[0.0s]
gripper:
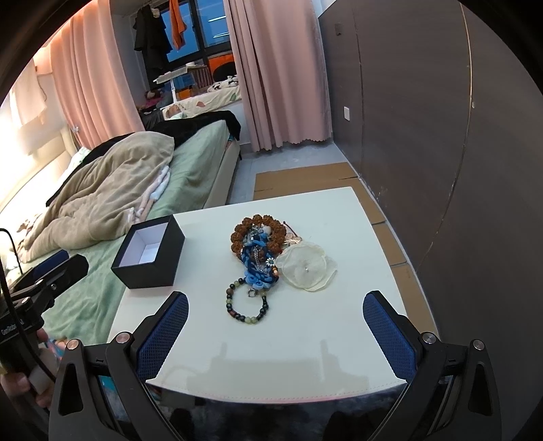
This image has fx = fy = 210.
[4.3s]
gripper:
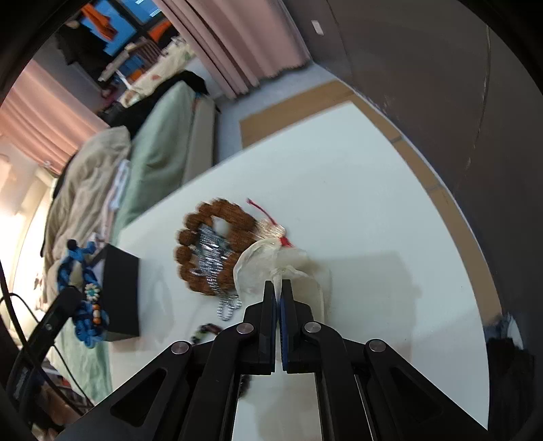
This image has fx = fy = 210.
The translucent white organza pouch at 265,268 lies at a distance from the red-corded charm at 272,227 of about 6.3 cm.
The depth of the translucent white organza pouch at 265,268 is 12.0 cm.
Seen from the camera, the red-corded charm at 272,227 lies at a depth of 17.7 cm.
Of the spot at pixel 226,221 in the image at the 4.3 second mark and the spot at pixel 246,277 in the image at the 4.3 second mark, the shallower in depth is the spot at pixel 246,277 in the image at the 4.3 second mark.
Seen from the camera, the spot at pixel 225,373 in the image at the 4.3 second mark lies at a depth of 5.2 cm.
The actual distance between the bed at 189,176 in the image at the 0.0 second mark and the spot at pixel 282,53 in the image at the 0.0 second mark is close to 126.3 cm.
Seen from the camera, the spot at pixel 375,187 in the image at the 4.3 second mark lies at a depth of 14.9 cm.
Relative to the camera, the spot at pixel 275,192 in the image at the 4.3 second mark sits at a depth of 19.4 cm.
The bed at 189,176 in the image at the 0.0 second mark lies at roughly 69.0 cm from the camera.
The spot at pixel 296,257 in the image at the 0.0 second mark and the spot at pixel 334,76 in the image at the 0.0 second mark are 154.8 cm apart.
